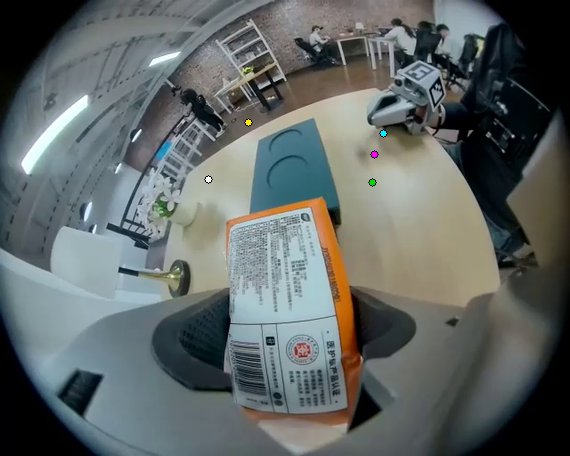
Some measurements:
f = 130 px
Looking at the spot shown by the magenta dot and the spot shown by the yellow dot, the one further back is the spot shown by the yellow dot.
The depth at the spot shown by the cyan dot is 23.9 centimeters.
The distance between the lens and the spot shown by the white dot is 48.4 centimeters.
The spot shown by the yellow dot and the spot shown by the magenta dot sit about 274.6 centimeters from each other.
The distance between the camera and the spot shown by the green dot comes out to 22.2 centimeters.
